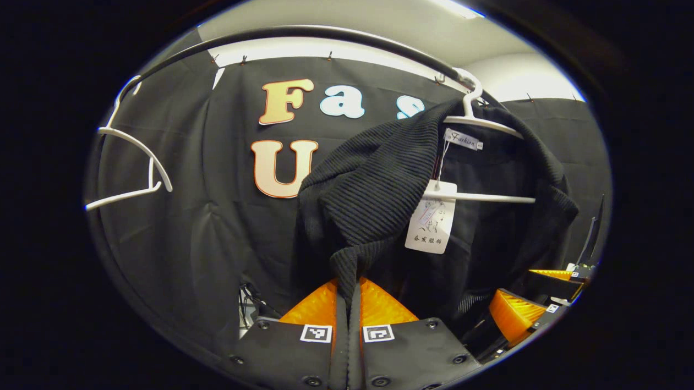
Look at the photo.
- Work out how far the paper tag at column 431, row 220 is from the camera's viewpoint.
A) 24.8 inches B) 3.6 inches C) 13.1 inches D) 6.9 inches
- D) 6.9 inches
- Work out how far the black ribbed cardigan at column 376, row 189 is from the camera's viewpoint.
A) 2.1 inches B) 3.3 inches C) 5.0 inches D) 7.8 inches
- C) 5.0 inches
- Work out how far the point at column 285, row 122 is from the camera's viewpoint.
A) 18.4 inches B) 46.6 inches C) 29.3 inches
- C) 29.3 inches
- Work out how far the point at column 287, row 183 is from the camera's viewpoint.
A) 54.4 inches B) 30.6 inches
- B) 30.6 inches
